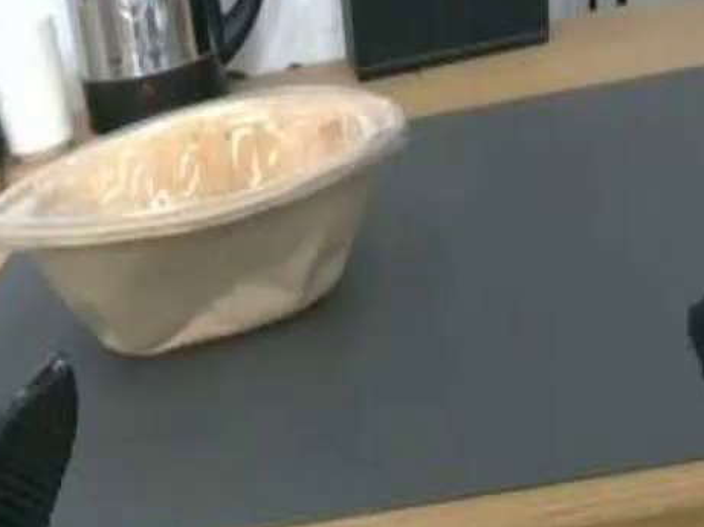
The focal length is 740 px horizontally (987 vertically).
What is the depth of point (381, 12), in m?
0.721
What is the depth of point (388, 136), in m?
0.338
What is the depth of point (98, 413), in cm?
34.0
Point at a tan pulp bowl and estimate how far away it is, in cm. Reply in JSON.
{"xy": [203, 223], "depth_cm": 30.2}
